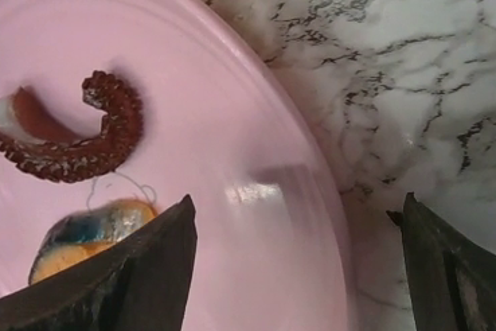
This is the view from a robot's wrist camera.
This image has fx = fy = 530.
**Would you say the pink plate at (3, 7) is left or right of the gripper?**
left

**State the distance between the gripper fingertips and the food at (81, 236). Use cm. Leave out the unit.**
9.3

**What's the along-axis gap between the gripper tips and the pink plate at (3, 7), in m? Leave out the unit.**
0.065

